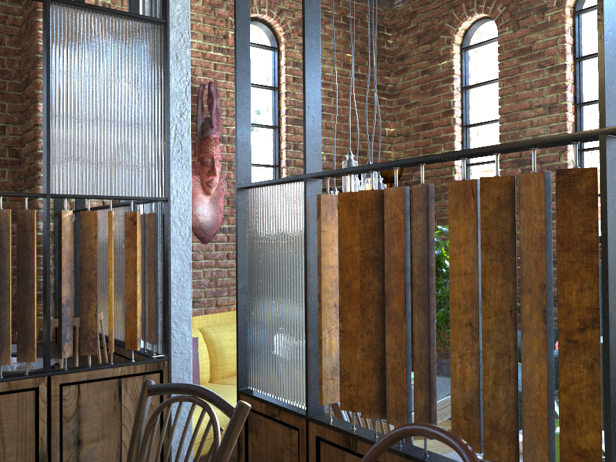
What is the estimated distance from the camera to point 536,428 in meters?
1.04

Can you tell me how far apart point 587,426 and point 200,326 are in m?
3.30

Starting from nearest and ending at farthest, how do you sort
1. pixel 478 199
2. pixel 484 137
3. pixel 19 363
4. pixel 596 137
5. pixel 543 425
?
1. pixel 596 137
2. pixel 543 425
3. pixel 478 199
4. pixel 19 363
5. pixel 484 137

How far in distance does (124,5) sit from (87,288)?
2591mm

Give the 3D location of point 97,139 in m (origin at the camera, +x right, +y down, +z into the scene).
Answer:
(-0.74, -0.32, 2.11)

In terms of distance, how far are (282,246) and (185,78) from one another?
1.26 m

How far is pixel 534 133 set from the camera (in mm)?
4392

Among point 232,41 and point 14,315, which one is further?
point 232,41

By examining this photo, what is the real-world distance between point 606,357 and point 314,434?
29.9 inches

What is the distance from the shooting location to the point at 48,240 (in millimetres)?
1978

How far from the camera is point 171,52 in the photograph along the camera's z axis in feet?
8.37

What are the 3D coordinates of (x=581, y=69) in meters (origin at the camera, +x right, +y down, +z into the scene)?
(1.84, -1.09, 4.28)

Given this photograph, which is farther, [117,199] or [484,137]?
[484,137]

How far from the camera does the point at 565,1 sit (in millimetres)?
4219

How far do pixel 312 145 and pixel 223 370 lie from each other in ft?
8.86

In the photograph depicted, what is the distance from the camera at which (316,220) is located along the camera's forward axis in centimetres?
153

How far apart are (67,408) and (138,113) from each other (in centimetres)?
106

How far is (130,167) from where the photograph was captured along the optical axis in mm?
2178

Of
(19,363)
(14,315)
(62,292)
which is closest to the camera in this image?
(62,292)

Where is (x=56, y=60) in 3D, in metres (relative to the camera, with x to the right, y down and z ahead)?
(-0.85, -0.58, 2.02)

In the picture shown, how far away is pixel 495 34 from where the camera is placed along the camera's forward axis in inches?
189

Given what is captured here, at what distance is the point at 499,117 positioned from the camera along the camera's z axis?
4.62 meters
